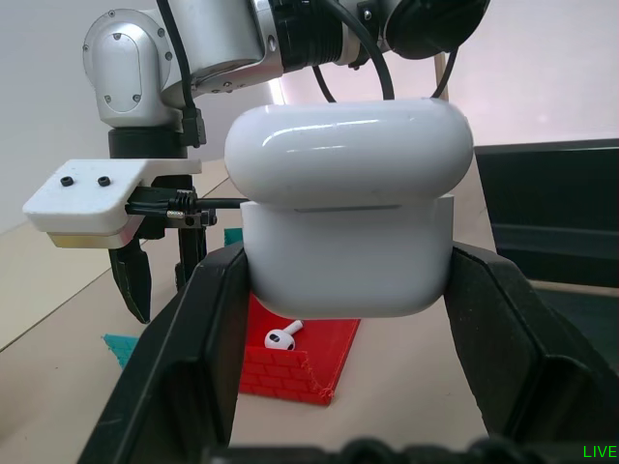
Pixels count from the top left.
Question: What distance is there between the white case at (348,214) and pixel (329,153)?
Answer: That's roughly 1.7 cm.

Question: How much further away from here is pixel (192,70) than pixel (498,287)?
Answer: My estimate is 15.8 cm.

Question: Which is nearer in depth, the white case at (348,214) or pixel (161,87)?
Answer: The nearer one is the white case at (348,214).

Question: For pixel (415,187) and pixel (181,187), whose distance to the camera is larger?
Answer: Pixel (181,187), by depth.

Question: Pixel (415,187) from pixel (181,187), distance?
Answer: 20.3 cm or so.

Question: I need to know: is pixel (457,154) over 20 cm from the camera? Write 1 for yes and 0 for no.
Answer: 0

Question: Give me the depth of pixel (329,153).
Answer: That's 7.2 cm.

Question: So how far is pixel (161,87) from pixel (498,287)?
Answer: Straight line: 23.2 cm.

